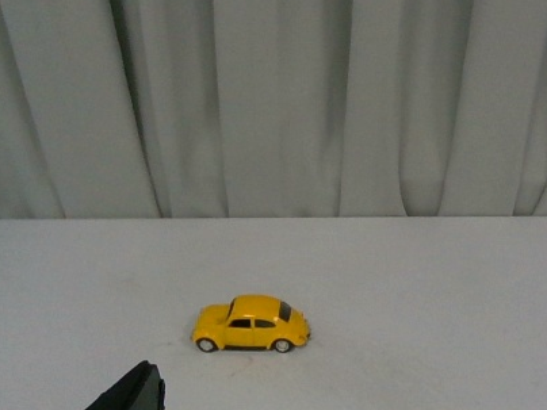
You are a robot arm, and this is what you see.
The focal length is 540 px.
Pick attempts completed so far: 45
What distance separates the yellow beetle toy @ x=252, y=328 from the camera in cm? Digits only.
45.4
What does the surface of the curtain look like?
Soft vertical folds
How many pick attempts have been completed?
45 pick attempts
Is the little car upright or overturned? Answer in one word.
Upright
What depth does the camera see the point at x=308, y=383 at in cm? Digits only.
44.3
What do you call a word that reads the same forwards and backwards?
A palindrome
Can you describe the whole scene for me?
A small yellow toy car sits on a plain white surface. Behind it hangs a grey curtain, and a dark gripper tip pokes in at the bottom left.
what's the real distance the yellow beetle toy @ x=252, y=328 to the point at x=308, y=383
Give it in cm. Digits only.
6.6
